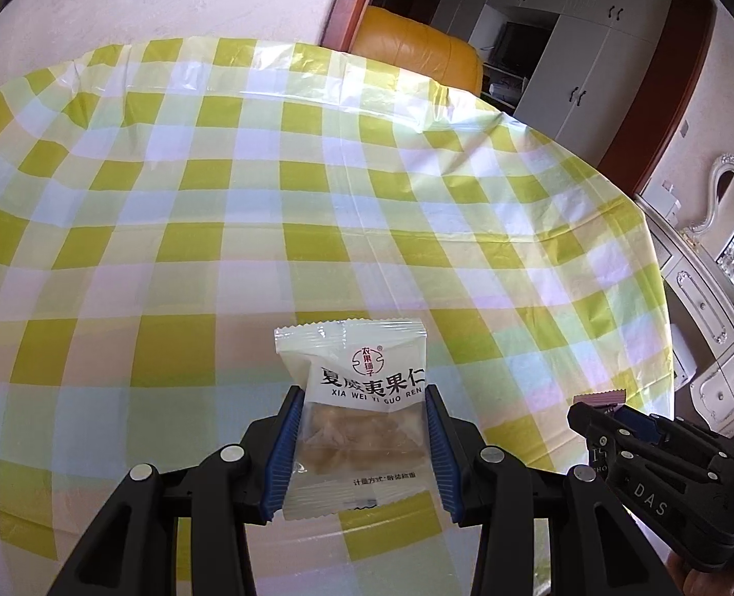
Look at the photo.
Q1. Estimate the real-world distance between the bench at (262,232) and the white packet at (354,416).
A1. approx. 21.7 centimetres

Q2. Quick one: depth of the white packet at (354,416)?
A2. approx. 10.7 centimetres

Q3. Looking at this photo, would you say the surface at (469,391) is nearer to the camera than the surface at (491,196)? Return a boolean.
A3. true

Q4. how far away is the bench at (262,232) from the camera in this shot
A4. approx. 27.5 centimetres

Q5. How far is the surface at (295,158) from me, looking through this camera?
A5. approx. 35.6 centimetres

